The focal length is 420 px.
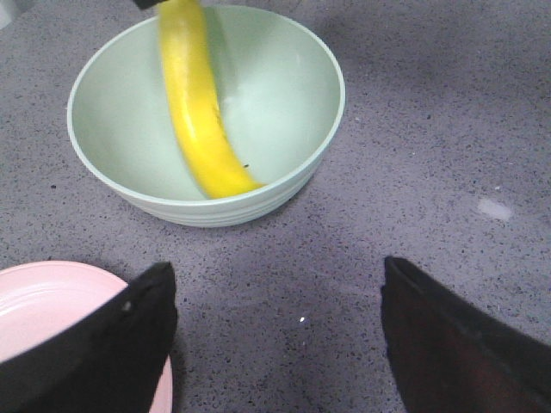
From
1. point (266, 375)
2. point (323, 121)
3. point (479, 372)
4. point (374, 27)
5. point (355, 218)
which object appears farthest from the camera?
point (374, 27)

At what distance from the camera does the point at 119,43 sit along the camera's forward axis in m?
0.334

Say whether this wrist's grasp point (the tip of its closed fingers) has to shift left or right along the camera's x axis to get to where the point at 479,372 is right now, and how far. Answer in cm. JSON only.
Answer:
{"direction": "right", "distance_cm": 3.1}

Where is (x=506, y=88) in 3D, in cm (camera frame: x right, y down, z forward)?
(23.1, -10.1, 43.0)

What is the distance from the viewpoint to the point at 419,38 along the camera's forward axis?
18.70 inches

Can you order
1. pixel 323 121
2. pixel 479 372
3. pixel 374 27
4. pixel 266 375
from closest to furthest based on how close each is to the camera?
1. pixel 479 372
2. pixel 266 375
3. pixel 323 121
4. pixel 374 27

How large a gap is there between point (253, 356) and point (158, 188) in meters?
0.146

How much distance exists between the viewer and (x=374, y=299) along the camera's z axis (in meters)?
0.315

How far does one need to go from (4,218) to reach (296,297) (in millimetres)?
250

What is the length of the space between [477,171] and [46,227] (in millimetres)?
368

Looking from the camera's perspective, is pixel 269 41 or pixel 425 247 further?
pixel 269 41

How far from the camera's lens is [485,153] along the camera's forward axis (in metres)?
0.386

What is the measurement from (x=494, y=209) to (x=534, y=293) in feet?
0.237

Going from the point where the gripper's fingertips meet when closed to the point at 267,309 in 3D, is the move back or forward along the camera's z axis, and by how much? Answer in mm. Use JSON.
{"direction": "forward", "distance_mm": 196}

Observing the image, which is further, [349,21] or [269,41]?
[349,21]

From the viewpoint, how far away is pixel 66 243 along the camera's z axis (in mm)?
342

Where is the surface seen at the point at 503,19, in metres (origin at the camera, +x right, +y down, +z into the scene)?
(0.259, -0.194, 0.489)

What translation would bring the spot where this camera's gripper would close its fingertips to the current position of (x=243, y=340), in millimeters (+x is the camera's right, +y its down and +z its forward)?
(-23, 74, 184)

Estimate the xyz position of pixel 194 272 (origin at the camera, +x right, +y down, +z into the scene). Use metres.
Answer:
(-0.063, 0.064, 0.328)

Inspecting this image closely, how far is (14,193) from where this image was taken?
0.369m

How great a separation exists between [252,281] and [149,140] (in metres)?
0.150

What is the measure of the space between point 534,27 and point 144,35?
0.422 meters

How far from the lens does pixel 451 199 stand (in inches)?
14.16

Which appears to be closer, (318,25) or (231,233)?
(231,233)

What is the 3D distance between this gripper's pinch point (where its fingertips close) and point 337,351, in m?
0.201

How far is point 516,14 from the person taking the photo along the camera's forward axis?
0.494 metres

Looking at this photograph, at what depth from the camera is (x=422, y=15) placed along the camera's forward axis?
0.497 meters
